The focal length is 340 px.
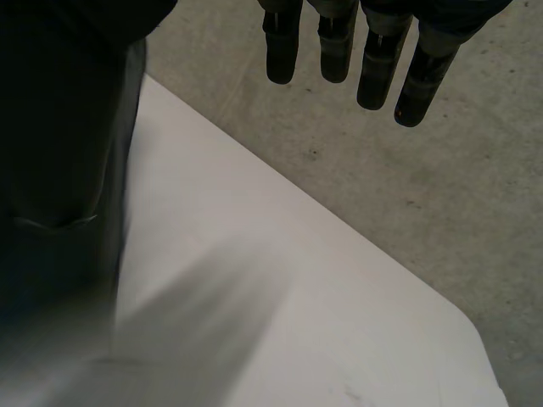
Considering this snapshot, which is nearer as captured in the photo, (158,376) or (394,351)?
(158,376)

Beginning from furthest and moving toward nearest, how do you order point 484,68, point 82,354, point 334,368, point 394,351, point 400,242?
point 400,242 > point 484,68 > point 394,351 > point 334,368 > point 82,354

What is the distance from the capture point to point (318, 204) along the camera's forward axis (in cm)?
66.9

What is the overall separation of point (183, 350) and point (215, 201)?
9.08 inches

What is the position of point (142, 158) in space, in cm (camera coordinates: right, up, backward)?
(-16.7, 5.5, -44.0)

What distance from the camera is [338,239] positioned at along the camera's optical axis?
583 mm

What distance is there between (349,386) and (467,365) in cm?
26.8

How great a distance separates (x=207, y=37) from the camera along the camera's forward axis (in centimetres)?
66.5

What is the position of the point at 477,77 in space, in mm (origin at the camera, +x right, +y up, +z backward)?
(336, 199, -533)

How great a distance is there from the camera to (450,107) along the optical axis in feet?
1.828

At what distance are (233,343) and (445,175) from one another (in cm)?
48.7

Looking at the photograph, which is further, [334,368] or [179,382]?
[334,368]

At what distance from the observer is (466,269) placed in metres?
0.620

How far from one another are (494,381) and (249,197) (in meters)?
0.449

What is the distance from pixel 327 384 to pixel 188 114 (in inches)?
21.39

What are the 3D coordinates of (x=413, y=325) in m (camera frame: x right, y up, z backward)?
(0.211, -0.181, -0.484)

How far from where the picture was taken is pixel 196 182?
1.540 ft

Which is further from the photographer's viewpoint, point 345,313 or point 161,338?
point 345,313

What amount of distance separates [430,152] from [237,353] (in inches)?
19.13

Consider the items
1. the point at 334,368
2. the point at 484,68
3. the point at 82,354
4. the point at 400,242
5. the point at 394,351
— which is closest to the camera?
the point at 82,354

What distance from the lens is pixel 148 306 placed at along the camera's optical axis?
27.1 cm

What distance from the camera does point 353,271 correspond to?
0.515 m

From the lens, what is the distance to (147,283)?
0.946ft
